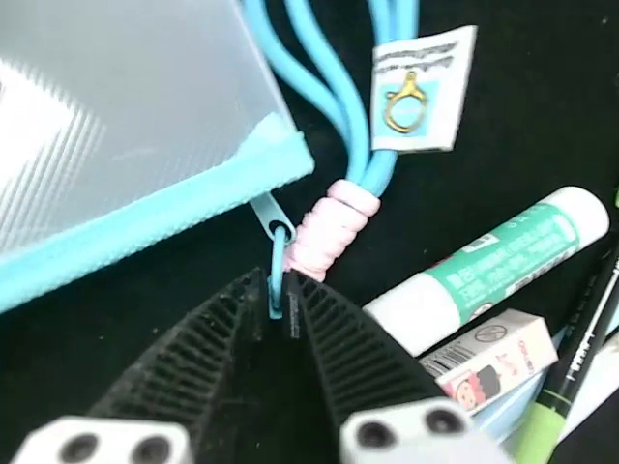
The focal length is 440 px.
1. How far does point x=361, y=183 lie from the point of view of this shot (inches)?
5.1in
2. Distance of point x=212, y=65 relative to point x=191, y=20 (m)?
0.014m
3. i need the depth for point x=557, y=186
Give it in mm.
156mm
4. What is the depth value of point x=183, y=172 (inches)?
5.1in
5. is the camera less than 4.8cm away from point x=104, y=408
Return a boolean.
False
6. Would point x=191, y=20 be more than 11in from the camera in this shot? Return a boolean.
False
